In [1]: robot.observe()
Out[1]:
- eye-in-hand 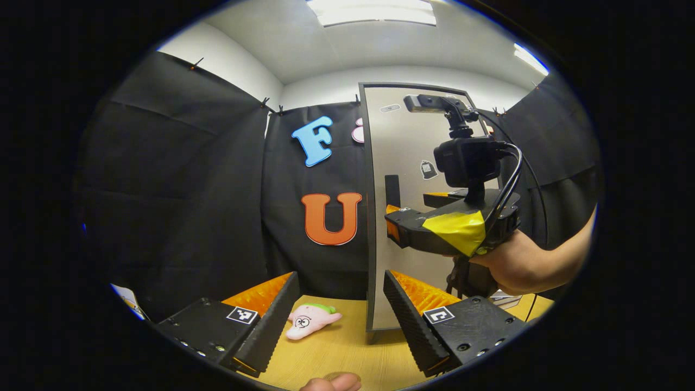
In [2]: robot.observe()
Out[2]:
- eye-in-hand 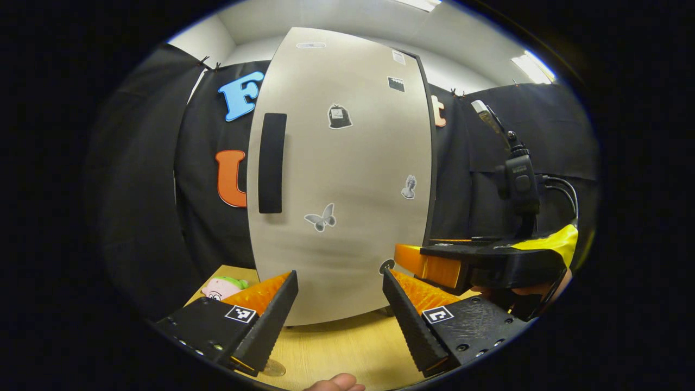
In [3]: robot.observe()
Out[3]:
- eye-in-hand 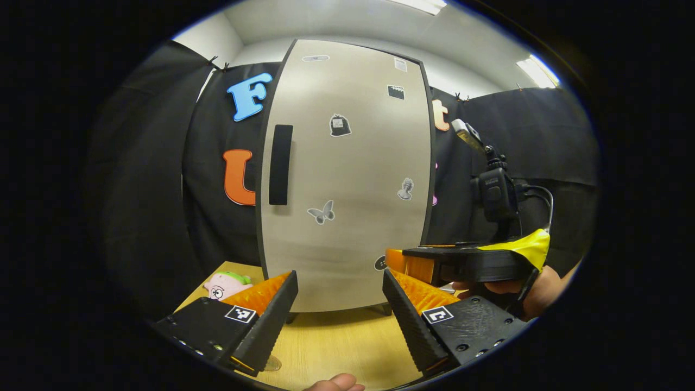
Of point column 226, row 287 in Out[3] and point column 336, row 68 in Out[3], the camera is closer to point column 336, row 68 in Out[3].
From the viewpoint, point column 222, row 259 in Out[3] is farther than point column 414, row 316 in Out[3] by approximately 0.63 m.
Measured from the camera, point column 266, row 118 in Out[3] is 0.26 m away.
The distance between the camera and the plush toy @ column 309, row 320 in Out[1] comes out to 0.43 m.
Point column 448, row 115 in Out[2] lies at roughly 0.87 m from the camera.
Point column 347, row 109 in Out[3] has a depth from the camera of 0.30 m.
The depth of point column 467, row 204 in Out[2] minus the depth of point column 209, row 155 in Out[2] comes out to 0.37 m.
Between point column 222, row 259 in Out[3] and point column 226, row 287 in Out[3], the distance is 0.40 m.
